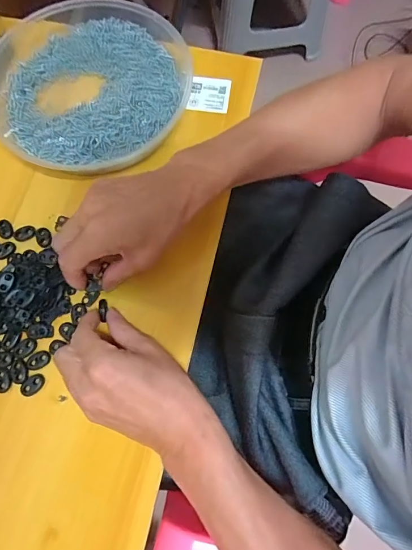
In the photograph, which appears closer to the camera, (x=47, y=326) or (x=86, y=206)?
(x=86, y=206)

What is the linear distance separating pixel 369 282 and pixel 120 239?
21.2cm

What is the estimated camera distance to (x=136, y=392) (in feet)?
0.904

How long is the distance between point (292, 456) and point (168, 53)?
1.483 ft

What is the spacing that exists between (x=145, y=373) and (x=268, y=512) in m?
0.135

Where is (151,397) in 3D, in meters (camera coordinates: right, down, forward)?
(-0.042, 0.092, 0.278)

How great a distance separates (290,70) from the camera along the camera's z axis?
1.082 metres

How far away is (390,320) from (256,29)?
987 mm

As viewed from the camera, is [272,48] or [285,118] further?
[272,48]

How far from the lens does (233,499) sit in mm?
265

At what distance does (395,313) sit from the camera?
27.0cm

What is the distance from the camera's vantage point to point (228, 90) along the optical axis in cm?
43.1

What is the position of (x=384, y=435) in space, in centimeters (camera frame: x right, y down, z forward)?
(12.6, 11.3, 26.1)

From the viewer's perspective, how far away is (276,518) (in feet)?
0.895

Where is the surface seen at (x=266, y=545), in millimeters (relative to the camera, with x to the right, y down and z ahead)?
(41, 187, 258)

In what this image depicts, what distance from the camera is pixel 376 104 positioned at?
1.045 ft

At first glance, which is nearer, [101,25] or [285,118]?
[285,118]

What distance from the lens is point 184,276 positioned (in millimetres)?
374

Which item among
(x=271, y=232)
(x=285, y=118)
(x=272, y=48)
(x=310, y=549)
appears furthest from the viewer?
(x=272, y=48)

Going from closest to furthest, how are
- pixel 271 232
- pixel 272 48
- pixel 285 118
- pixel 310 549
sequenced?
pixel 310 549
pixel 285 118
pixel 271 232
pixel 272 48

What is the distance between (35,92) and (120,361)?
1.141ft

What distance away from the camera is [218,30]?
998 mm

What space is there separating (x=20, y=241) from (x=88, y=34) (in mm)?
264
